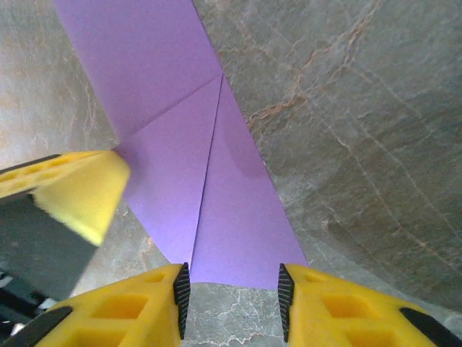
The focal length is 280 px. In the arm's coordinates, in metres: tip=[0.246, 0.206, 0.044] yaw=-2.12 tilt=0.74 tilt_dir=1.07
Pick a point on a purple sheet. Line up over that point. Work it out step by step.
Purple sheet: pixel (201, 193)
Spot straight below the gripper: (283, 234)
Offset right in the image: about -0.047 m
Offset up in the image: about 0.000 m
Image right, in the arm's axes = (cos(yaw), sin(yaw)) = (cos(-2.12), sin(-2.12)) = (-0.522, -0.853)
Image up, in the arm's axes = (-sin(yaw), cos(yaw)) = (0.853, -0.522)
Move = offset right * image right + offset up * image up = -0.047 * (-0.522, -0.853) + 0.000 * (0.853, -0.522) = (0.025, 0.040) m
New position = tip + move = (0.246, 0.206) + (0.025, 0.040) = (0.271, 0.246) m
Length of the move = sqrt(0.025^2 + 0.040^2) = 0.047 m
Already lined up (within 0.02 m)? 0.047 >= 0.02, so no
